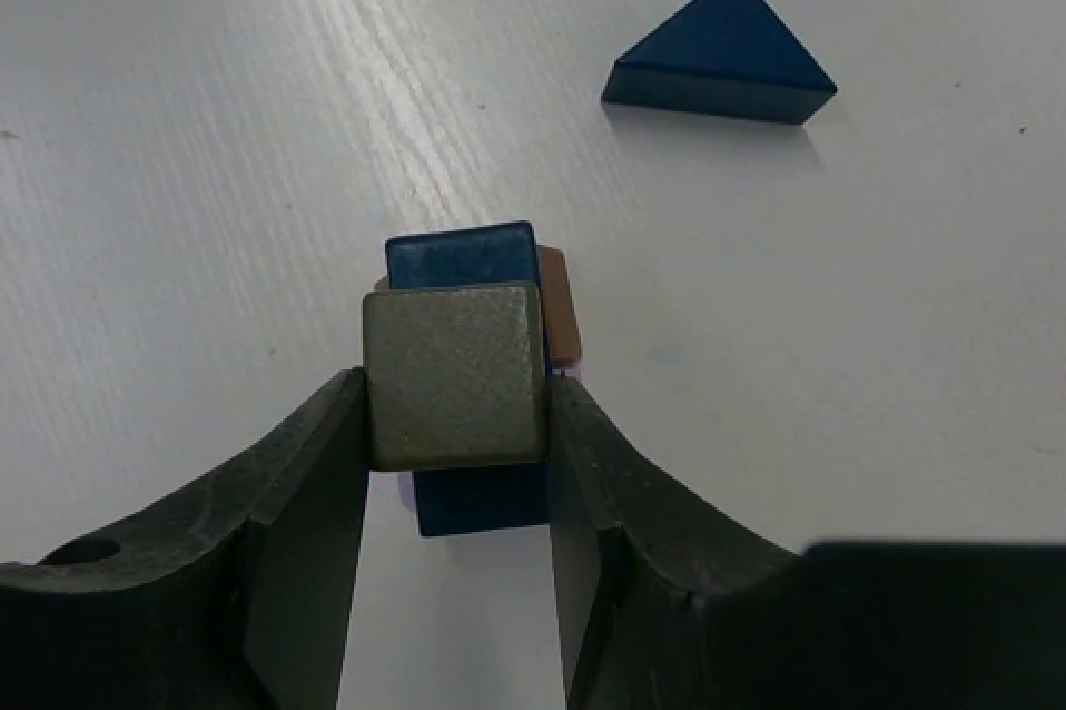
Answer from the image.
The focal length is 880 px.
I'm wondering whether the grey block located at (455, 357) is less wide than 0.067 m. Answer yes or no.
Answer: yes
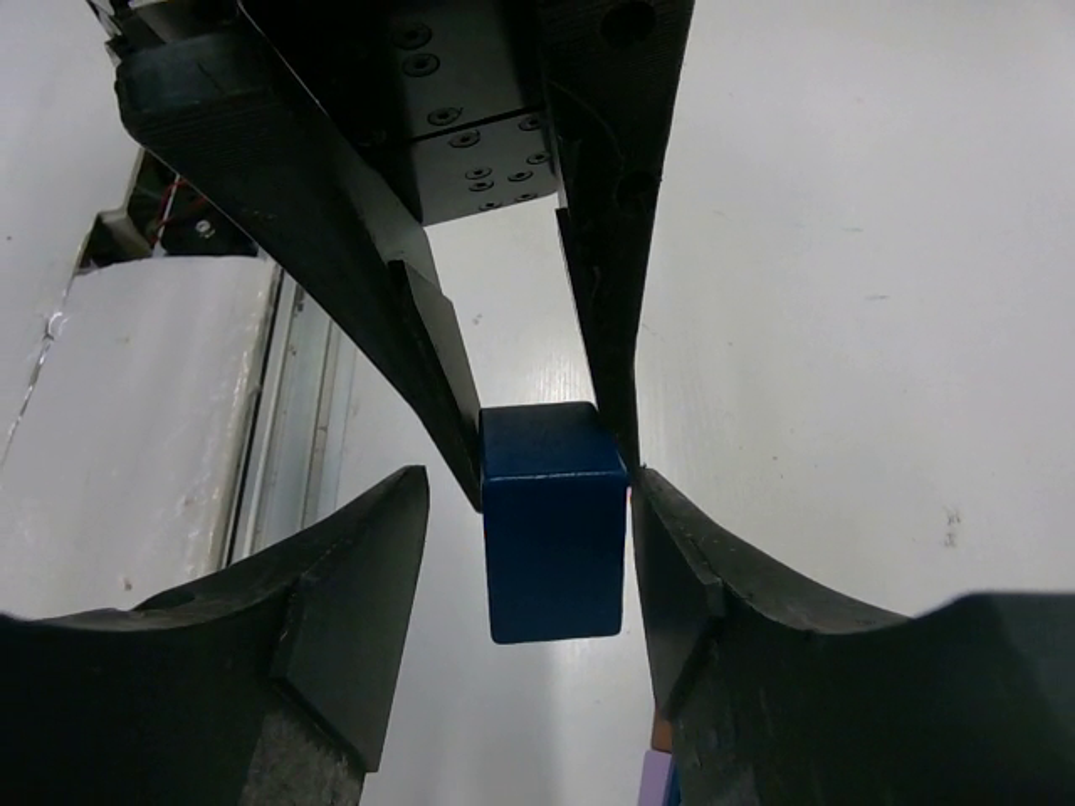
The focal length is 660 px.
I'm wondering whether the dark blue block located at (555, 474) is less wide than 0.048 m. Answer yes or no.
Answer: yes
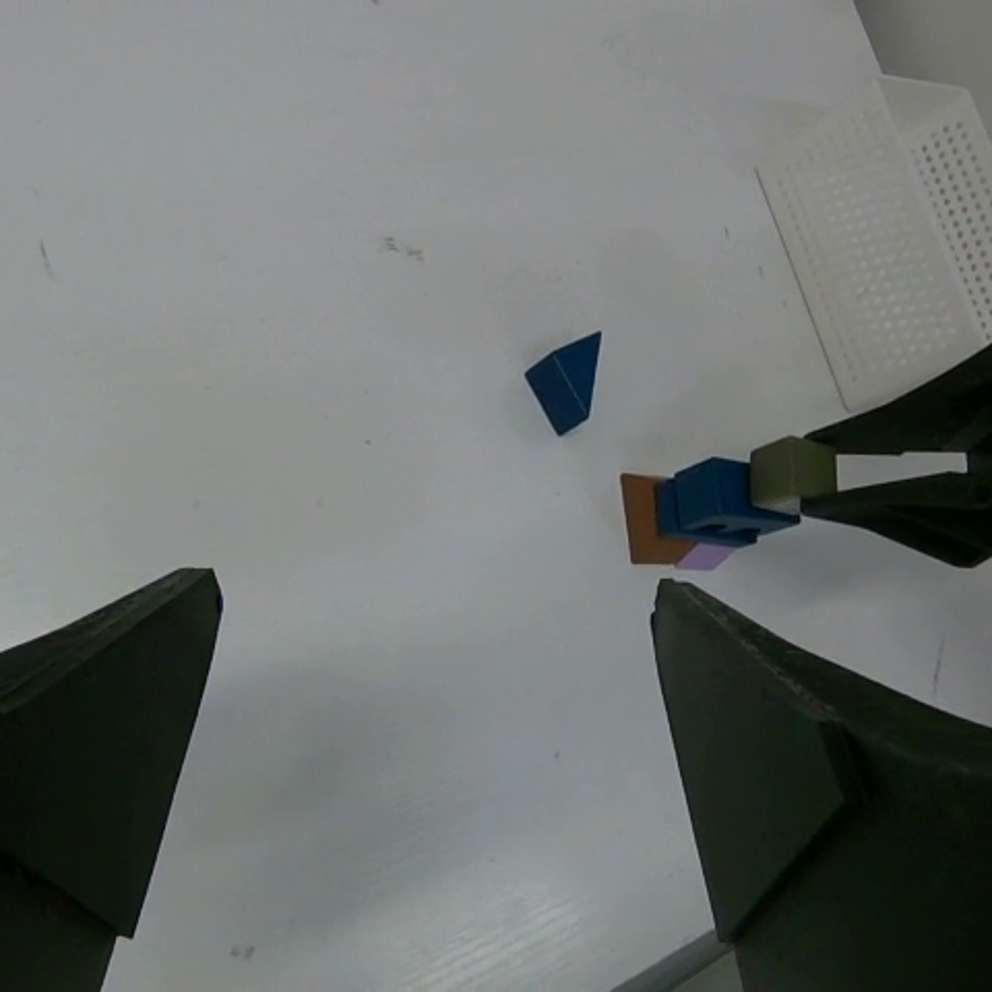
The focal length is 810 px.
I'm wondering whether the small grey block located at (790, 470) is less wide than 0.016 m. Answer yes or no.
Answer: no
